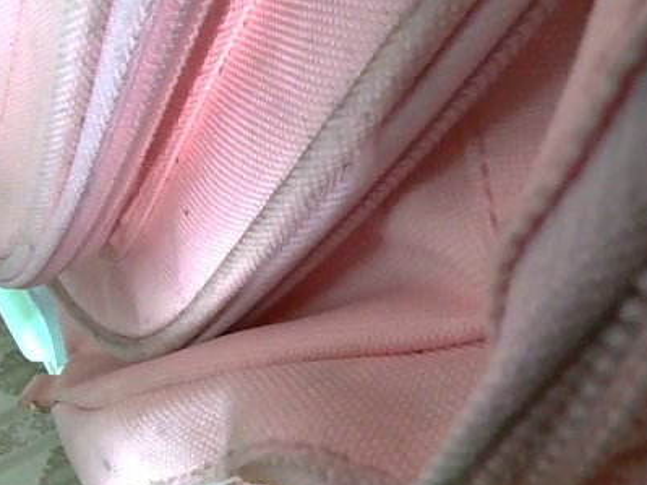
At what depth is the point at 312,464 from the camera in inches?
2.65

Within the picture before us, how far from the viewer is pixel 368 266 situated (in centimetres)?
8.3

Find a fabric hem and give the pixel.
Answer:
(354,476)

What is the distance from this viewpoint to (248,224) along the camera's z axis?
87 mm

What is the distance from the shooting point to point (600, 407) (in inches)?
2.14

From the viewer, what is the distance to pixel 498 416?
5.6cm

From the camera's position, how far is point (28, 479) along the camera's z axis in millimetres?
804

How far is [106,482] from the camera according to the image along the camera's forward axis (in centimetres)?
10.4

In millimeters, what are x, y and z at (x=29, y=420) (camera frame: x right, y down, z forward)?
(-366, 224, 836)

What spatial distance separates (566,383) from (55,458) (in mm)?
883

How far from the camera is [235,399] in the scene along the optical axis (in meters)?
0.079

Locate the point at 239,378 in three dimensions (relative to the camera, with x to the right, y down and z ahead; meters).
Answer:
(-0.010, 0.017, 0.080)
